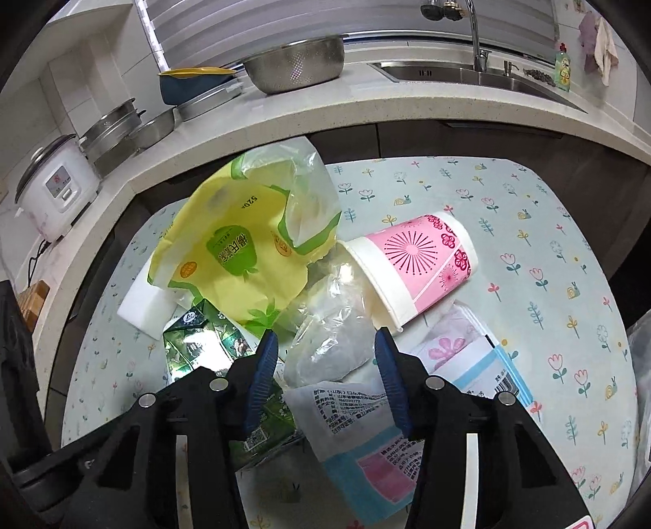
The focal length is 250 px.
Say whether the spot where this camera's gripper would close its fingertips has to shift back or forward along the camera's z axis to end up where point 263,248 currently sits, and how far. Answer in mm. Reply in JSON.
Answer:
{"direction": "forward", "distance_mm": 22}

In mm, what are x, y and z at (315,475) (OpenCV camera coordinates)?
(-7, 124, 119)

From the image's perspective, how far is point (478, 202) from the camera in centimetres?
22.4

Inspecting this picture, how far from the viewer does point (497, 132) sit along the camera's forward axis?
31.6 cm

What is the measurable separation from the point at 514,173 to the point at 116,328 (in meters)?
0.56

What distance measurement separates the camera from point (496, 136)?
12.74 inches

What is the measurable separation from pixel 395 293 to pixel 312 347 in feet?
0.18

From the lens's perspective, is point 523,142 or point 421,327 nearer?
point 421,327

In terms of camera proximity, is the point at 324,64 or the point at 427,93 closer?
the point at 427,93

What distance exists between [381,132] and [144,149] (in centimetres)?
69.3

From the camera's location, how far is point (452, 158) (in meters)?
0.28

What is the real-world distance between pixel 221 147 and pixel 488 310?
428 mm

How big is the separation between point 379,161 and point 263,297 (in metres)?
0.24

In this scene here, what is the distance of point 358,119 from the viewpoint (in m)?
0.33

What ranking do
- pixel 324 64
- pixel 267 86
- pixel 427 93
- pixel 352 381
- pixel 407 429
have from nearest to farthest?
pixel 407 429 → pixel 352 381 → pixel 427 93 → pixel 324 64 → pixel 267 86

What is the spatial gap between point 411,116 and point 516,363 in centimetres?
35.7

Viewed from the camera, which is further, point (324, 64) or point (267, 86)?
point (267, 86)

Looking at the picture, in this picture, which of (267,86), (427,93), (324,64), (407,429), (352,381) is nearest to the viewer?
(407,429)

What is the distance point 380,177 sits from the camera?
28.2 centimetres

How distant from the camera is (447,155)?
0.37m

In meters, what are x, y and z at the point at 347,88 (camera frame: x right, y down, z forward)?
(0.037, -0.342, 0.373)

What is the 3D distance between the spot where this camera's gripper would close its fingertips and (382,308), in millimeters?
36

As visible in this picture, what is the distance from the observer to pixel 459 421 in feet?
0.18

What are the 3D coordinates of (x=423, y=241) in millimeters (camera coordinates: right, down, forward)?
(62, -21, 154)

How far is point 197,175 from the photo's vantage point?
15.64 inches

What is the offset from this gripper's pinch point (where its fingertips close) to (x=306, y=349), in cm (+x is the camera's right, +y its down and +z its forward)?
(-1.2, 0.5, 0.6)

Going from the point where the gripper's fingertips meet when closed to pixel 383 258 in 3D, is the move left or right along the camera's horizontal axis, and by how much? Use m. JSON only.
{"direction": "right", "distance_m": 0.033}
